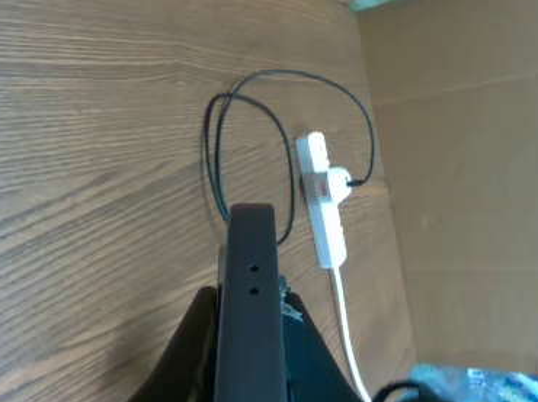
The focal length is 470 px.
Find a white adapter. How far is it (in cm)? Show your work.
Pixel: (329, 189)
Edge pixels: (317, 133), (342, 262)
Size in pixels = sqrt((342 - 317)**2 + (262 - 133)**2) = 131 px
Actual size ~ 20.7 cm
Depth = focal length * actual size / size in pixels = 470 * 20.7 / 131 = 74.3 cm
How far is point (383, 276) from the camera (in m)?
0.958
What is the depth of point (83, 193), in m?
0.386
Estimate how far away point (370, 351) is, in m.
0.848
